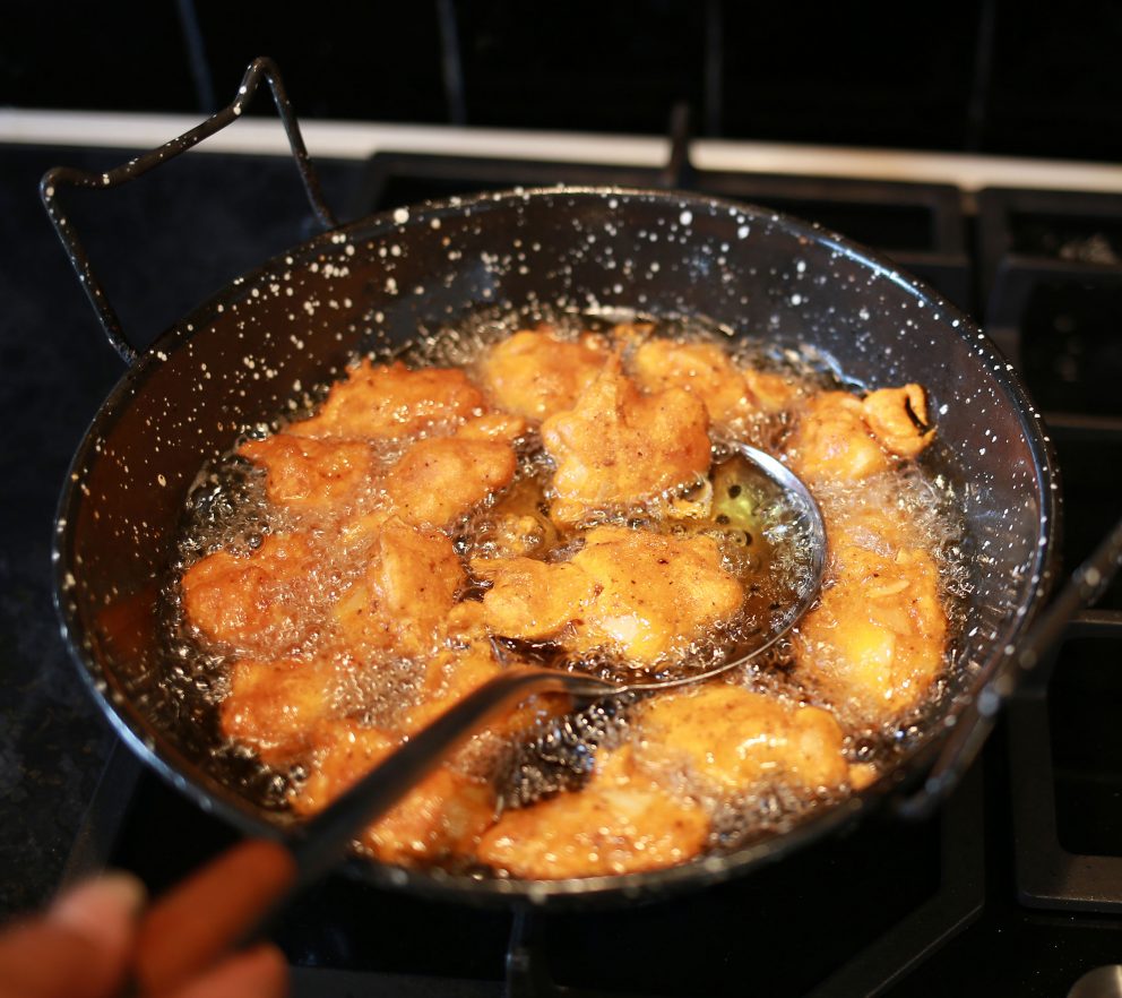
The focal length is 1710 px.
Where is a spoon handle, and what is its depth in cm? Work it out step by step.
Position in the image: (319, 845)
Edges: (126, 988), (563, 672)
Apparent size = √((563 − 126)² + (988 − 672)²) = 539 px
Real size ≈ 11.0 cm
Distance = focal length × real size ÷ apparent size = 1710 × 11.0 ÷ 539 = 34.9 cm
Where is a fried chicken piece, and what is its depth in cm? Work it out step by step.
Position in the image: (614, 594)
Edges: (483, 601), (741, 587)
Apparent size = √((741 − 483)² + (601 − 587)²) = 258 px
Real size ≈ 7.1 cm
Distance = focal length × real size ÷ apparent size = 1710 × 7.1 ÷ 258 = 47.1 cm
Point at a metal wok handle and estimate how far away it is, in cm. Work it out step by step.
Position in the image: (154, 161)
Edges: (70, 258), (290, 102)
Apparent size = √((290 − 70)² + (258 − 102)²) = 270 px
Real size ≈ 7.5 cm
Distance = focal length × real size ÷ apparent size = 1710 × 7.5 ÷ 270 = 47.5 cm
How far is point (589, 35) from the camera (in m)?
0.677
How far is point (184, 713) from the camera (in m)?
0.460
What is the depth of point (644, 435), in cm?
51.0
